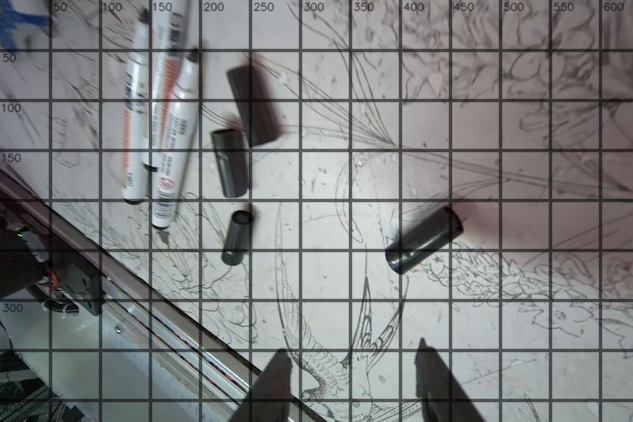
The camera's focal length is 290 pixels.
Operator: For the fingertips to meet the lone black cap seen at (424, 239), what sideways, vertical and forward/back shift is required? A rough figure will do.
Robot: right 3 cm, up 2 cm and forward 4 cm
